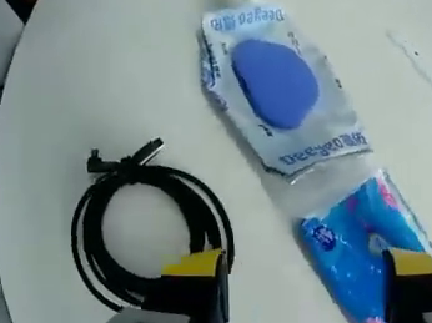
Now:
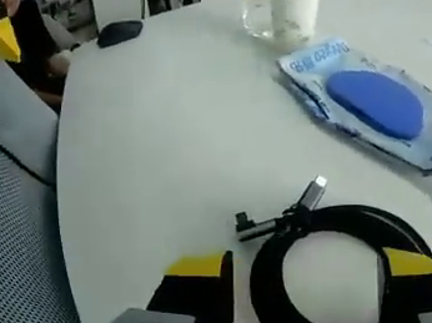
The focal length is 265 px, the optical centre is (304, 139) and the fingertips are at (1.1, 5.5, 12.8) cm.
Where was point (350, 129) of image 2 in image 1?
[221, 100]
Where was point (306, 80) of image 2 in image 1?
[215, 40]
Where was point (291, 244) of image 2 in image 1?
[118, 188]
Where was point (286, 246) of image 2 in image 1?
[114, 188]
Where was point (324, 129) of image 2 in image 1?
[204, 94]
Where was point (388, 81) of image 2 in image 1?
[300, 63]
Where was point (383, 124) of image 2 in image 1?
[261, 105]
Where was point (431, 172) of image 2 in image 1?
[270, 171]
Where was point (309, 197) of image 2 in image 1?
[144, 152]
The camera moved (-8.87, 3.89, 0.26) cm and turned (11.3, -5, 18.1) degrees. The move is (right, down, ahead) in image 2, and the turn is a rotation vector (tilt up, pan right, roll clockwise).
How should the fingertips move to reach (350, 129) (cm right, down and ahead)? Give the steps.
Same point in image 1: (221, 100)
Lens distortion: small
Corrected for the turn = (221, 100) rotated by (-11.3, 5, -18.1) degrees = (246, 175)
Shift in x = 246 - 350 = -104 px
Pixels from centre = 246 - 304 = -58 px
Depth = (focal length × move right - pixels from centre × move ahead) / shift = (265 × (-8.87) - (-58) × 0.26) / (-104) = (-2350.55 - (-15.08)) / (-104) = -2335.47 / (-104) = 22.5 cm
Right of the camera = (x - centre x) × depth / focal length = (350 - 304) × 22.5 / 265 = 3.9 cm
Down from the camera = (y - centre y) × depth / focal length = (129 - 139) × 22.5 / 265 = -0.8 cm
From the fingertips = (right, down, depth) - fingertips = (3.9, -0.8, 22.5) - (1.1, 5.5, 12.8) = (2.8, -6.3, 9.7) cm
Between the fingers? no
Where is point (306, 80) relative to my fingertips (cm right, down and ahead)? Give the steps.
Same point in image 1: (215, 40)
Lens distortion: too large to triangulate
Depth ≈ 26.6 cm
Right of the camera ≈ 0.2 cm
Down from the camera ≈ -6.1 cm
From the fingertips = (right, down, depth) - fingertips = (0.2, -6.1, 26.6) - (1.1, 5.5, 12.8) = (-0.9, -11.6, 13.8) cm
Between the fingers? no
